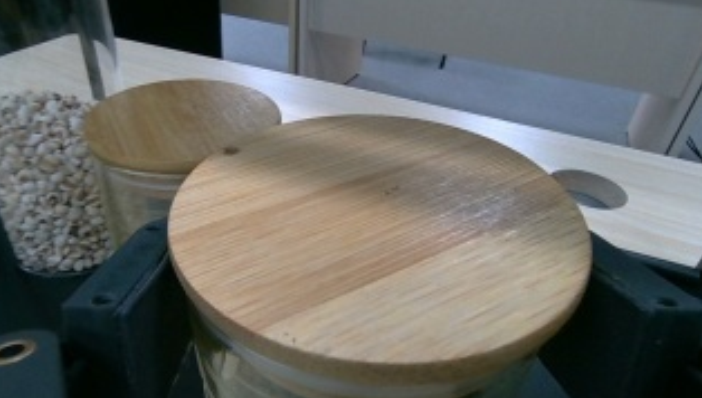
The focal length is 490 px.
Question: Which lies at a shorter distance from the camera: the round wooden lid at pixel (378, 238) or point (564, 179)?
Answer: The round wooden lid at pixel (378, 238)

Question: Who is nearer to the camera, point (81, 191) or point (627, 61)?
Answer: Point (81, 191)

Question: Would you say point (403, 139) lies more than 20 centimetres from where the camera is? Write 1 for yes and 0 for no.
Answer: 0

